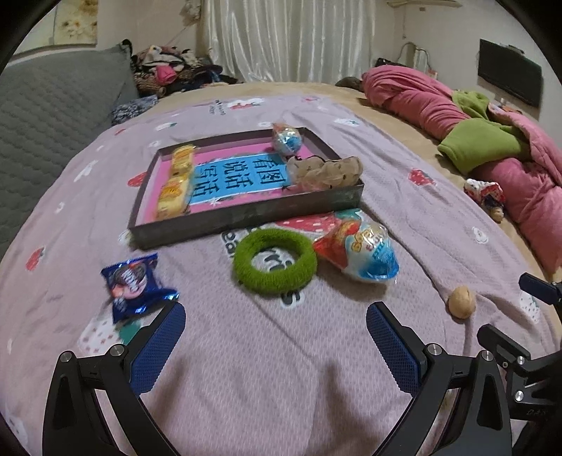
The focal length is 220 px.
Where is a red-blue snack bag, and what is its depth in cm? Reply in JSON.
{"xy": [361, 253], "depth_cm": 16.3}
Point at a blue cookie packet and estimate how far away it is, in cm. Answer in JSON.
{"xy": [135, 284], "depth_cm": 16.5}
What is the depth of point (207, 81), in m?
1.41
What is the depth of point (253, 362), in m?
0.14
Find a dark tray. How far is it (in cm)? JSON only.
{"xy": [245, 214], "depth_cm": 24.5}
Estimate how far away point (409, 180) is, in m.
0.32
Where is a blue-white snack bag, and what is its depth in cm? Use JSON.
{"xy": [286, 139], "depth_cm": 33.5}
